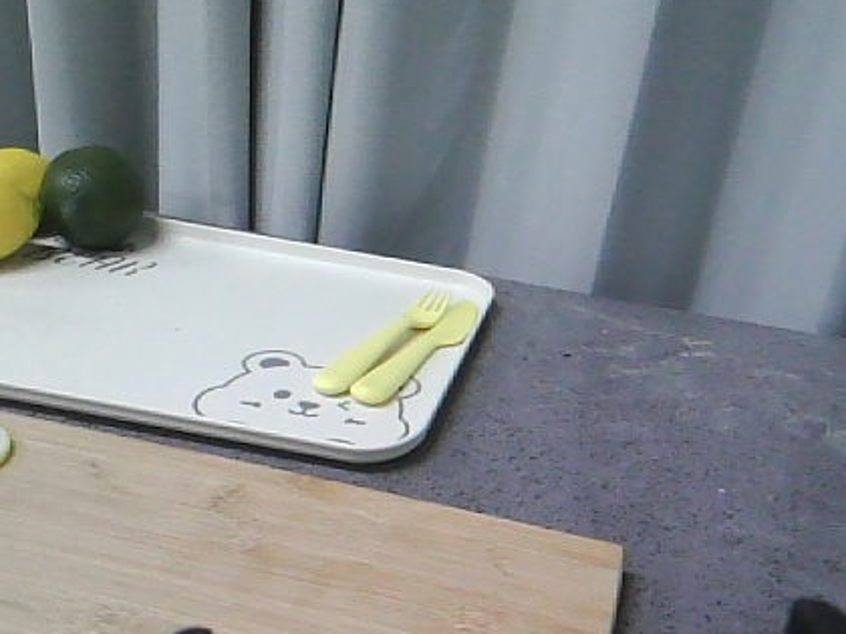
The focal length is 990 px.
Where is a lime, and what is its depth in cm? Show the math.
Pixel: (91, 190)
Opposite edges: (91, 145), (91, 248)
Apparent size = 248 - 145 = 103 px
Actual size ≈ 6.9 cm
Distance from the camera = focal length * actual size / apparent size = 990 * 6.9 / 103 = 66.3 cm
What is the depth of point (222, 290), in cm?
66.0
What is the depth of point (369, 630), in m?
0.366
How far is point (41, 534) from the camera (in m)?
0.392
